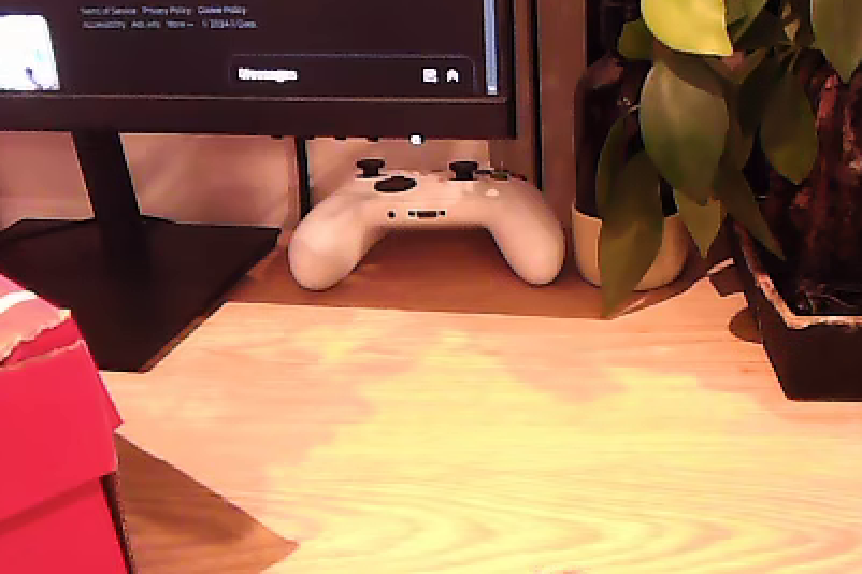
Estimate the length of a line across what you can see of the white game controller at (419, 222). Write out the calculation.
Physical span ~ 14.7 cm
Endpoints: (299, 225), (554, 220)
Apparent span = sqrt((554 - 299)**2 + (225 - 220)**2) = 255 px
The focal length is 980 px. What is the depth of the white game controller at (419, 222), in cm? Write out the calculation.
Distance = focal length * physical span / apparent span = 980 * 14.7 / 255 = 56.5 cm
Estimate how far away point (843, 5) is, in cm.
35.3
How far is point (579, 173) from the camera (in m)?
0.542
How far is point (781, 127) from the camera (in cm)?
42.1
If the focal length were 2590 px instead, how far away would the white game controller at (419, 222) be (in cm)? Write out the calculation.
Distance = focal length * physical span / apparent span = 2590 * 14.7 / 255 = 149.3 cm
